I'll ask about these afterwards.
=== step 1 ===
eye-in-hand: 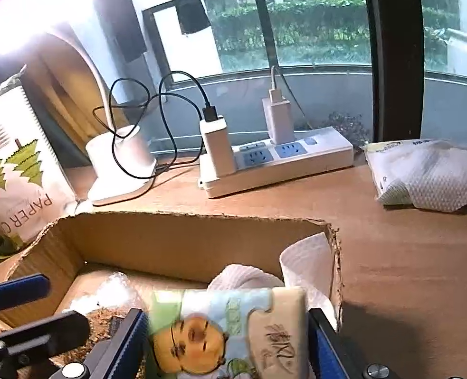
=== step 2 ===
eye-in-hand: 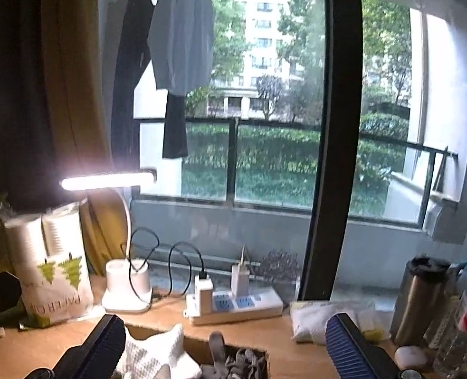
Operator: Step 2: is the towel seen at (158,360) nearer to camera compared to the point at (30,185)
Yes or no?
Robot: Yes.
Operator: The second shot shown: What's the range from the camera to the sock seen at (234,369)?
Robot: ~32.4 centimeters.
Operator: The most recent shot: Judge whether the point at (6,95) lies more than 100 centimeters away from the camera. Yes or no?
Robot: No.
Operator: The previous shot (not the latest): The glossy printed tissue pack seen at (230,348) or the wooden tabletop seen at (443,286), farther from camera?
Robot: The wooden tabletop.
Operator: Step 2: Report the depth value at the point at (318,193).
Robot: ~62.8 centimeters.
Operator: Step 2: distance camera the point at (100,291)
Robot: ~58.1 centimeters.
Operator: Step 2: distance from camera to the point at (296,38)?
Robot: ~62.2 centimeters.
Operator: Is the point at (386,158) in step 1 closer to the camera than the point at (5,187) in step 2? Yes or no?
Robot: Yes.
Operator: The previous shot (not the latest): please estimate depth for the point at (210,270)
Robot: ~22.8 centimeters.
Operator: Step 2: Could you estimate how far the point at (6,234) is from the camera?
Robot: ~39.6 centimeters.
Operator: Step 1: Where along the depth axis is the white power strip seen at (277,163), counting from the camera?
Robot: ~33.7 centimeters.
